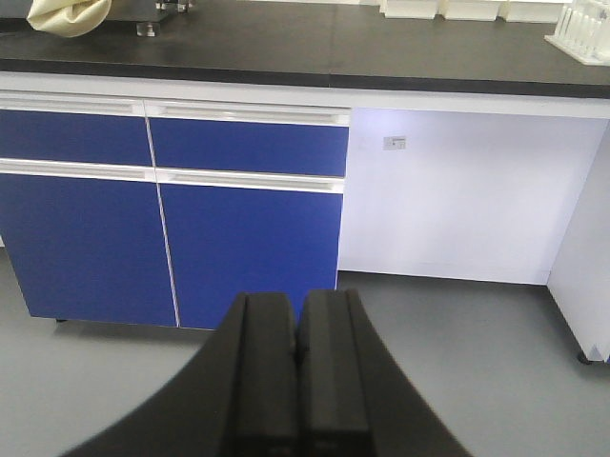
> What is the true 3D distance from the blue cabinet drawers at (249, 147) to point (473, 310)?
81.5 cm
> What is the true 3D distance from point (349, 31) to point (400, 333)?
77.0 cm
> What is the true 3D distance from point (28, 421) to point (495, 218)?
125.7 cm
